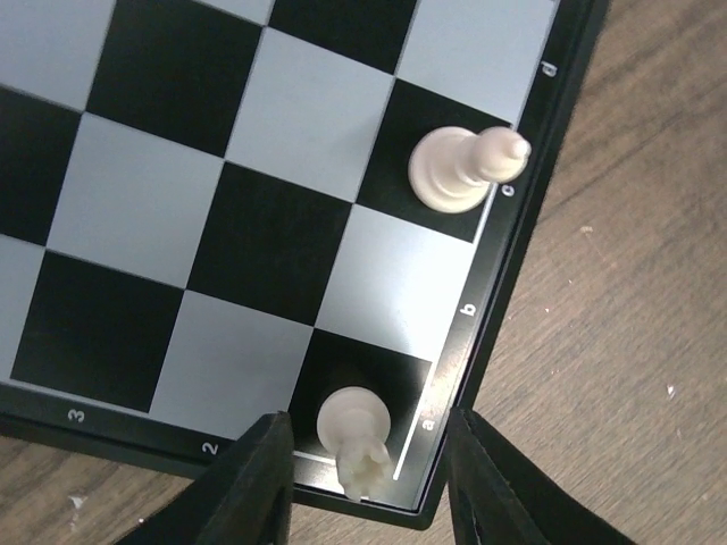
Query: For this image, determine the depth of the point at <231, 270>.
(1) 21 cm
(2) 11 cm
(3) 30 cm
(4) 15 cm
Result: (2) 11 cm
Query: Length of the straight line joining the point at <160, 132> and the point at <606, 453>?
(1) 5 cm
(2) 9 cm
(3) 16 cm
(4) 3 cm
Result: (3) 16 cm
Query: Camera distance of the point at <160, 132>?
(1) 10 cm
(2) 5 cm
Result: (1) 10 cm
